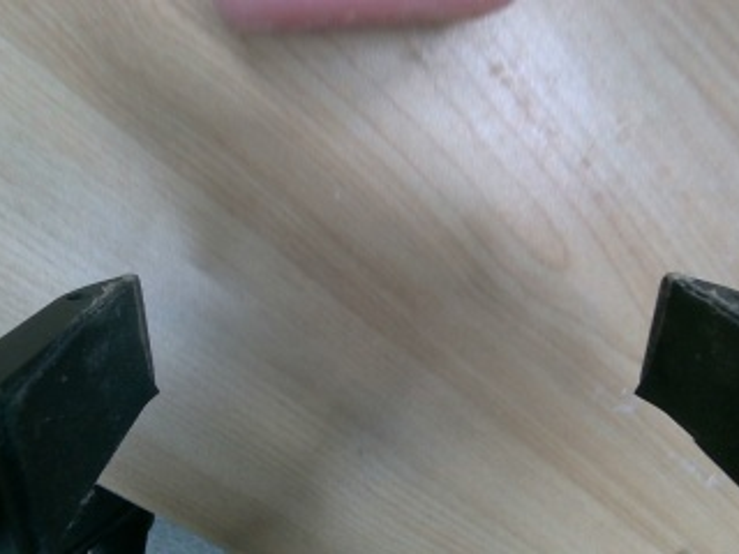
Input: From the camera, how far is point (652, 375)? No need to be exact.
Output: 0.08 m
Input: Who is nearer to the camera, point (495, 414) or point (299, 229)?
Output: Point (299, 229)
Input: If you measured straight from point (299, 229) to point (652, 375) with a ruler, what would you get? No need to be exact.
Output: 0.07 m
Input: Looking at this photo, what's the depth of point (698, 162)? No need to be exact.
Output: 0.12 m
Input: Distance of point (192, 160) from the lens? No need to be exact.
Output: 0.10 m
